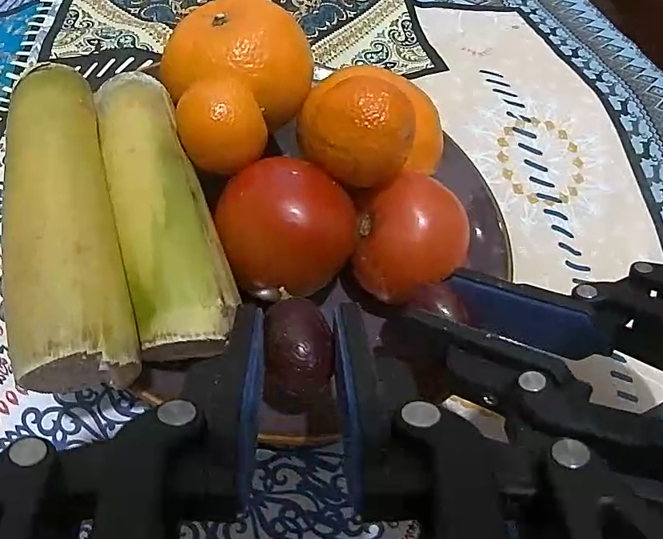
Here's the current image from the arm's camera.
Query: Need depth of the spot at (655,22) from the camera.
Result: 1506 mm
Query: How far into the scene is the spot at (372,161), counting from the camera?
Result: 157 mm
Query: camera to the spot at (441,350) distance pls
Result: 135 mm
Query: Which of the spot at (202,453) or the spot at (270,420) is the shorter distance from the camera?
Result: The spot at (202,453)
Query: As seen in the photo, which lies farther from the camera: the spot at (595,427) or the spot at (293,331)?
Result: The spot at (293,331)
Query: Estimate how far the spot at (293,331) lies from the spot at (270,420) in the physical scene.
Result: 36 mm
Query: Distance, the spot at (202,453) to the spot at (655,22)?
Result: 2212 mm
